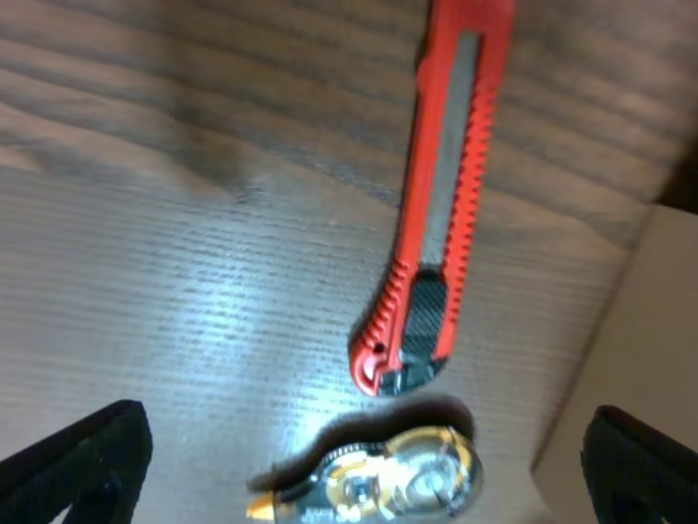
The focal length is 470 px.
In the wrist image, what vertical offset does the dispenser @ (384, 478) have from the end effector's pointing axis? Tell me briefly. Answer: Go 9.0 cm down.
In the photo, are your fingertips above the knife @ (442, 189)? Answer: Nope.
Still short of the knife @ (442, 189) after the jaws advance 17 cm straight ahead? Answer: Nope
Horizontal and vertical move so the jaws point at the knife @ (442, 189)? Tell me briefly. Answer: Move the gripper 2.8 cm to the right and 2.4 cm up.
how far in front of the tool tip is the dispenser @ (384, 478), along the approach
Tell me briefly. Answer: Roughly 6.1 cm.
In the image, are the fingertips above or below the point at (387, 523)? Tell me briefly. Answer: In the image, the fingertips are above the point at (387, 523).
